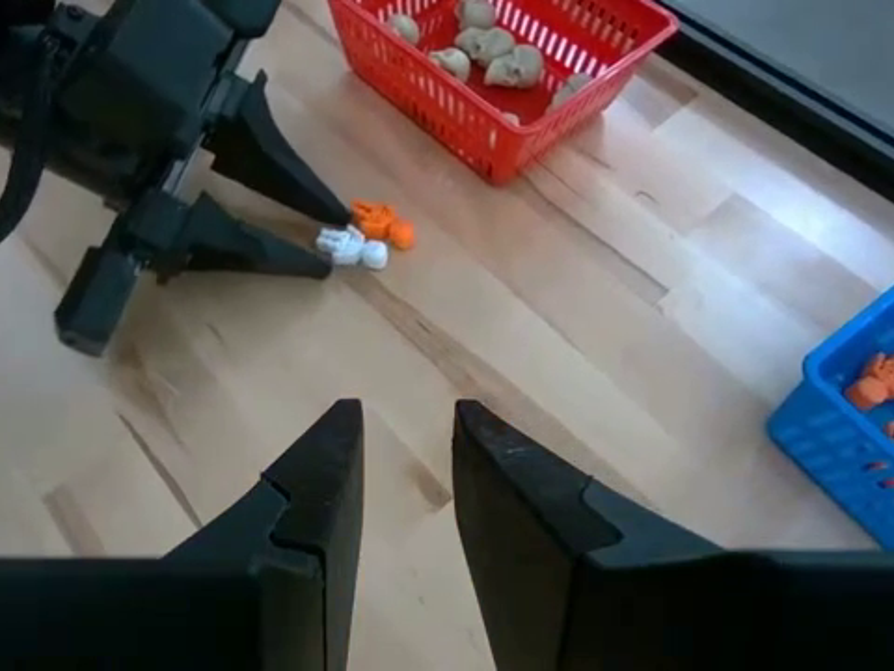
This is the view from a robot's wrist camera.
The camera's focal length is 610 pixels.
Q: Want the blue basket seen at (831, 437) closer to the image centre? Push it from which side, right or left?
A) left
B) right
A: B
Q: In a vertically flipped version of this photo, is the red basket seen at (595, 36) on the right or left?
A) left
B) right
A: B
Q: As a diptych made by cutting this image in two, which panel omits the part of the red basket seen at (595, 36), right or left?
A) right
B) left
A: B
